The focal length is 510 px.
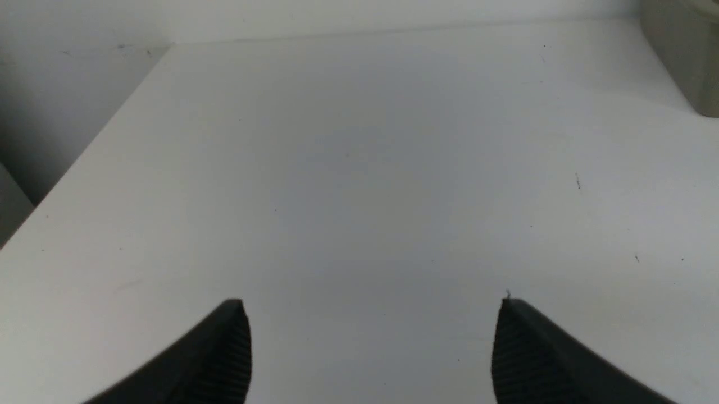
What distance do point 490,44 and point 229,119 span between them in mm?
265

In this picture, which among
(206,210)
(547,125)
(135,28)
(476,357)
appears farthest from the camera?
(135,28)

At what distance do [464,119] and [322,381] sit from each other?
0.817 ft

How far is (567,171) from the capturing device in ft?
1.162

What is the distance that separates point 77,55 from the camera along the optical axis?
0.596 metres

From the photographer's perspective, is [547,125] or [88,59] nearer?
[547,125]

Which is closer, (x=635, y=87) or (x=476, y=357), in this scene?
(x=476, y=357)

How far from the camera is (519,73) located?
45.9 centimetres

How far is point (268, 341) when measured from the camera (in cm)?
27.5

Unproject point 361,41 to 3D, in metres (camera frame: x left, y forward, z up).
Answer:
(0.001, 0.544, 0.179)

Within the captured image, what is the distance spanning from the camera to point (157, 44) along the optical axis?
0.583 metres

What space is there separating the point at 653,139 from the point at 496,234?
0.500 ft

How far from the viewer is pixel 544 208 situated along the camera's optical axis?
329 millimetres

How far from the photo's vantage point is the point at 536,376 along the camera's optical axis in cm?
9.6

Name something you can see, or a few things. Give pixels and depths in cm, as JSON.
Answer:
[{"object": "bin", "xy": [688, 50], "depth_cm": 37.5}]

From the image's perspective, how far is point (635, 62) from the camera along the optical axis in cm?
45.3

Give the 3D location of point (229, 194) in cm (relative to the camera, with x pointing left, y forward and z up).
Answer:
(9.7, 37.3, 1.0)

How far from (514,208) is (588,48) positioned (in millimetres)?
239
